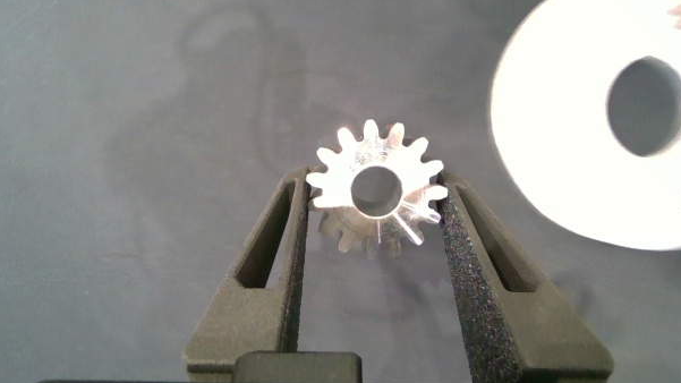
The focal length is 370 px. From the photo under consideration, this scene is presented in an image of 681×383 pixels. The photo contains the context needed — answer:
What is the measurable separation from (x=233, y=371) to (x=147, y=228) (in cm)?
17.0

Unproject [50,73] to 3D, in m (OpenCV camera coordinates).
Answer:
(-0.165, -0.067, 0.208)

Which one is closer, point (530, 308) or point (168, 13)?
point (530, 308)

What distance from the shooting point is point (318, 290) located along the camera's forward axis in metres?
0.200

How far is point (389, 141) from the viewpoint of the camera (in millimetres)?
107

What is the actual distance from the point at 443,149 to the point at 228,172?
4.58 inches

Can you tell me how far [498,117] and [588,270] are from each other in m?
0.093

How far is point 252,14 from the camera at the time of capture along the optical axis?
0.199 metres

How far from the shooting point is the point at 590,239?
18.8 centimetres

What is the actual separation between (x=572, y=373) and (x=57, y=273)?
252 mm

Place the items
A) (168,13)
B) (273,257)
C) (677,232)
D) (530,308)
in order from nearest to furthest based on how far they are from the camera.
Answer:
(530,308)
(273,257)
(677,232)
(168,13)

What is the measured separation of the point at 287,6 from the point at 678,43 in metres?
0.196

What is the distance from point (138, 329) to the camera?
0.208 metres

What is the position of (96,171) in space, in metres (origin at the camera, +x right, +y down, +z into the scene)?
(-0.138, -0.011, 0.207)

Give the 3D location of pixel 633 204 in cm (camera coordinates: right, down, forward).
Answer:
(14.5, 0.6, 18.0)

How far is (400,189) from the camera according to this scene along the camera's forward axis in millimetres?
110

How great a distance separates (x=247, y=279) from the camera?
8.3cm

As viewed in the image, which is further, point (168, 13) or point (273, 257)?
point (168, 13)

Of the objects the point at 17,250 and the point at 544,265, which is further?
the point at 17,250

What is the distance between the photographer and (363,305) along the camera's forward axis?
0.650ft

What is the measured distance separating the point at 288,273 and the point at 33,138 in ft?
0.708

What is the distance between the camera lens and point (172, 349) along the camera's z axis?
206 mm

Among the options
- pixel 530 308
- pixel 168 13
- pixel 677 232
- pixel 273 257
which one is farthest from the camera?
pixel 168 13
